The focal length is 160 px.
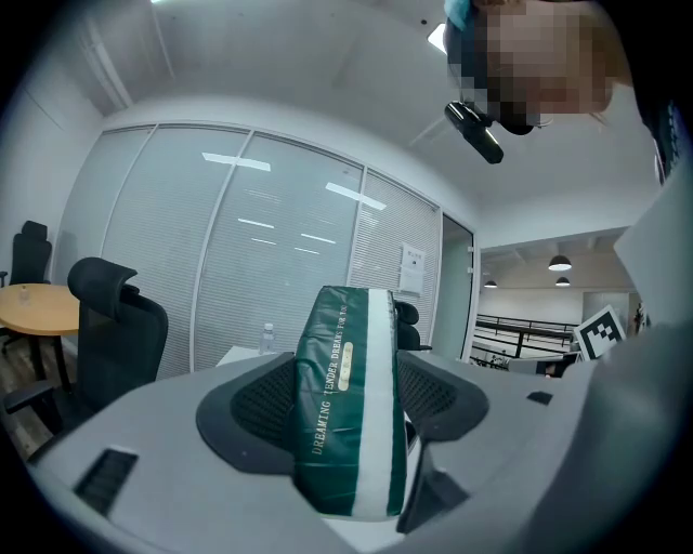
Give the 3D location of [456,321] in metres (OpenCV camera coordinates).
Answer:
(1.585, 0.671, 1.995)

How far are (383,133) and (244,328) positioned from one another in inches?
96.23

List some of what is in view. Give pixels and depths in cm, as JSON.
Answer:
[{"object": "tissue pack", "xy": [349, 406], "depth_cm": 7.2}]

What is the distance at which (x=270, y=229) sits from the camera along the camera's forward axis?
1110mm

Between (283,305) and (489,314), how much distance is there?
5864mm

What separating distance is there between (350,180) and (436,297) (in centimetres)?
150.2

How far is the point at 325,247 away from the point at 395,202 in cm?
89.7

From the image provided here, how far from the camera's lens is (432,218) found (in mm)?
1740

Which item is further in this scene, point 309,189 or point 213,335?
point 309,189

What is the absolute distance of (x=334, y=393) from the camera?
0.253 feet

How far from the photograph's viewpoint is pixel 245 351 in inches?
29.60

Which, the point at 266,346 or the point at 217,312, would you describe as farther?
the point at 217,312

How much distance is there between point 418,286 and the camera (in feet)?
5.180

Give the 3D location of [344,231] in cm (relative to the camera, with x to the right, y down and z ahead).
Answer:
(0.6, -36.1, 132.1)

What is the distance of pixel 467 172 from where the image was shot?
6.990 ft

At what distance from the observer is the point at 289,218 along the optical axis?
3.822 feet

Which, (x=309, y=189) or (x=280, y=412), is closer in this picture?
(x=280, y=412)

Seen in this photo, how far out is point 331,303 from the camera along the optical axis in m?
0.113
